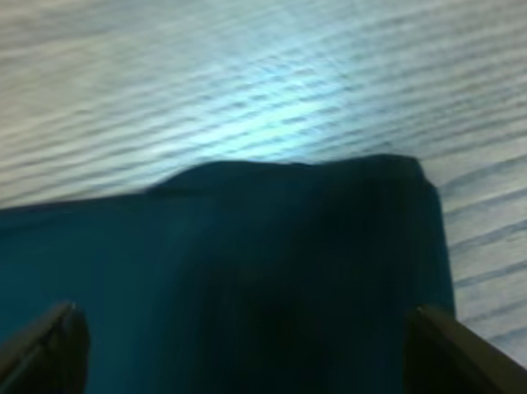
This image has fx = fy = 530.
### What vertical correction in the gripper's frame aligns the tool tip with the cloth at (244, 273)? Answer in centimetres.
down 4.3cm

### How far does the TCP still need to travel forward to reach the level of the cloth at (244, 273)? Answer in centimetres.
7.1cm

